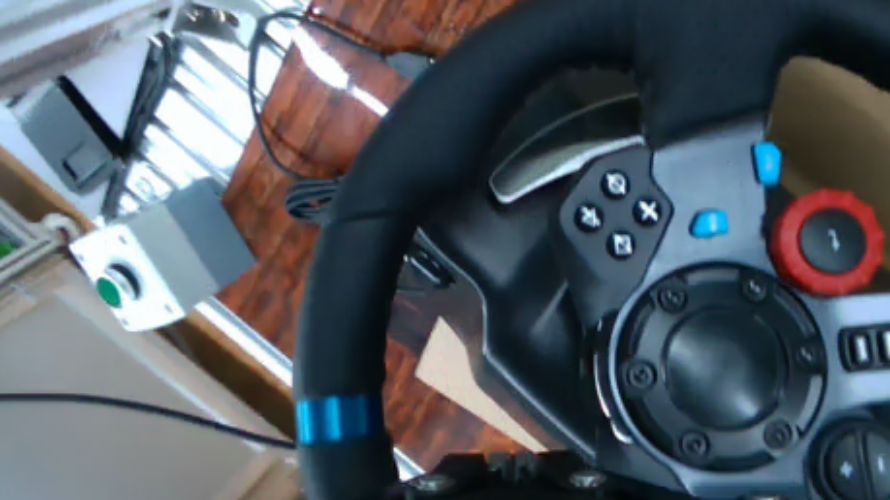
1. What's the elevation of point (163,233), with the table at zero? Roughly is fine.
Its height is 5 cm.
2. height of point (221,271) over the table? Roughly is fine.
It's 3 cm up.
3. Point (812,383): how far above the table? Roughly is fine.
It's 16 cm up.
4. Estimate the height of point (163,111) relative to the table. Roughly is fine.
Its height is 0 cm.
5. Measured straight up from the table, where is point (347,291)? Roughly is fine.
It's 23 cm up.
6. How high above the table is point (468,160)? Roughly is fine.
It's 18 cm up.
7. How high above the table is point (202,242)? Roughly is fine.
Its height is 3 cm.
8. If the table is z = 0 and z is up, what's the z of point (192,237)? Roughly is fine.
It's 4 cm up.
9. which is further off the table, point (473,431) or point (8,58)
Point (8,58) is higher.
